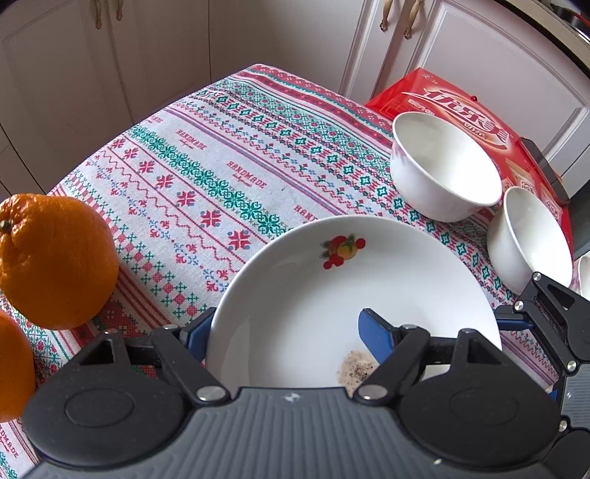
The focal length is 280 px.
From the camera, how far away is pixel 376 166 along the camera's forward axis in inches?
9.68

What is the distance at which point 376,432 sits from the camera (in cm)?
4.7

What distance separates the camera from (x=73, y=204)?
0.370 ft

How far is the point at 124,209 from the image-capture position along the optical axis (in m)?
0.18

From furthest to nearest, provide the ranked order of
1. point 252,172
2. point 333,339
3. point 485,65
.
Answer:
1. point 485,65
2. point 252,172
3. point 333,339

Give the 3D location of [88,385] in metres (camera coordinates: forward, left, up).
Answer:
(0.052, 0.055, -0.037)

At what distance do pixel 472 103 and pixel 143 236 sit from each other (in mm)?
601

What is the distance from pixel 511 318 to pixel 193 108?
0.34 meters

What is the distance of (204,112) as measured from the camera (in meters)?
0.25

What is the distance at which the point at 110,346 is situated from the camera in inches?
3.16

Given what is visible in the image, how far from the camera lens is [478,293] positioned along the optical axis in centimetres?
15.5

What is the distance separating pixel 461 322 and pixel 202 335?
0.16 metres

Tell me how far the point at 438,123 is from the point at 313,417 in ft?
0.89

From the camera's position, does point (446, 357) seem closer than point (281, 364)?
Yes

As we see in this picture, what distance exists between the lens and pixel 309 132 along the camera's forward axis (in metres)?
0.26

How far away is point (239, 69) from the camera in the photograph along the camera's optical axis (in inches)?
32.69

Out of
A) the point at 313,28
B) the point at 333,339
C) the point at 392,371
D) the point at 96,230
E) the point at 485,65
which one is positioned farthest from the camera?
the point at 313,28

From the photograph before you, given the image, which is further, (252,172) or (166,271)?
(252,172)

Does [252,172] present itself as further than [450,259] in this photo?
Yes

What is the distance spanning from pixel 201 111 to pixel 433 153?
0.24 meters

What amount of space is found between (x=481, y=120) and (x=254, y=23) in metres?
0.72

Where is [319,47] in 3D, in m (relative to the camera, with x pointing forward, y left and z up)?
(0.628, -0.077, 0.568)

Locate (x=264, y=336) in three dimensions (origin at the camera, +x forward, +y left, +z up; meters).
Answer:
(0.143, 0.015, -0.048)
